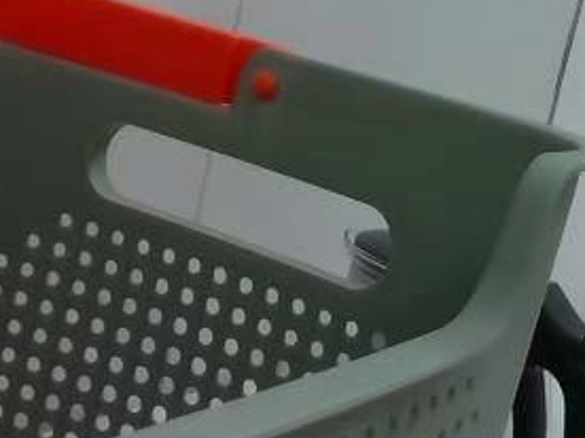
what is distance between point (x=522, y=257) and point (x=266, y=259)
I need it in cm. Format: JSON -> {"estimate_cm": 13.9}
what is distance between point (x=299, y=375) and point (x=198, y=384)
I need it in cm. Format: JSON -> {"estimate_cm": 3.8}
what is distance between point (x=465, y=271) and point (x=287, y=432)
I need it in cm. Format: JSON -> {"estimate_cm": 17.8}
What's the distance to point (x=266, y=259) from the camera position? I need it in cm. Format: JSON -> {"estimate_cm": 40.5}
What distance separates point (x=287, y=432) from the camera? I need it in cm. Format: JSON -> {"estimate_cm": 19.7}
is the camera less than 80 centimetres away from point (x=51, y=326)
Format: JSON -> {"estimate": true}
